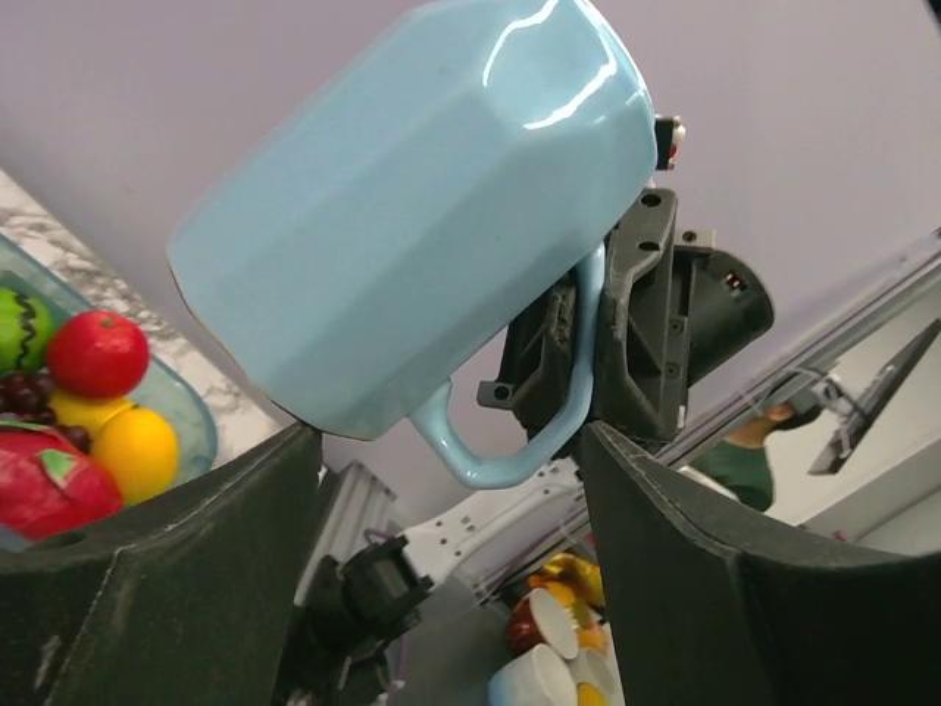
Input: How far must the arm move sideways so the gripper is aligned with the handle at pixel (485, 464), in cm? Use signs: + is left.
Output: -1
